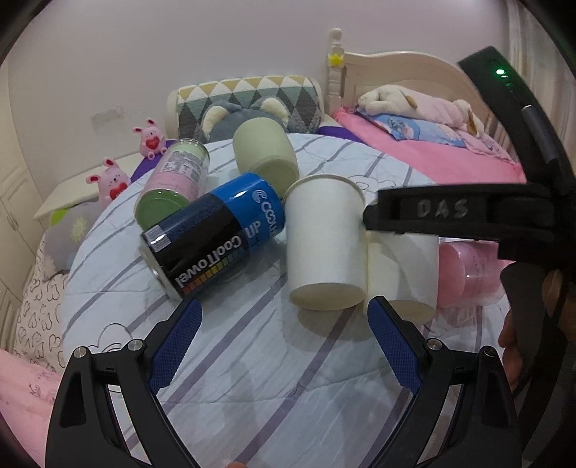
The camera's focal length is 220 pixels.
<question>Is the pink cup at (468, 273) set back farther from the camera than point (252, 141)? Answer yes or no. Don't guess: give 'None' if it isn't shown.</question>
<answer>no</answer>
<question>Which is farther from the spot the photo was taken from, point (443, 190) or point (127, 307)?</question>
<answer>My answer is point (127, 307).</answer>
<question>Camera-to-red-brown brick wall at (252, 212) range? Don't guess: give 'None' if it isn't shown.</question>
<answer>None</answer>
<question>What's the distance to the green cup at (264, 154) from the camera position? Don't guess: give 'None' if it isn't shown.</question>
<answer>22.6 cm or so.</answer>
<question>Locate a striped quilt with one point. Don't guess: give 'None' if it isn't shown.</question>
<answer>(252, 360)</answer>
